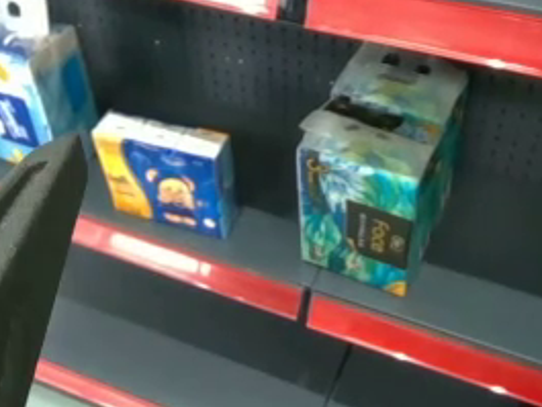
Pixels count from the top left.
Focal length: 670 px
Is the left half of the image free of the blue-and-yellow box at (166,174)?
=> no
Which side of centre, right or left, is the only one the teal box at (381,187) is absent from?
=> left
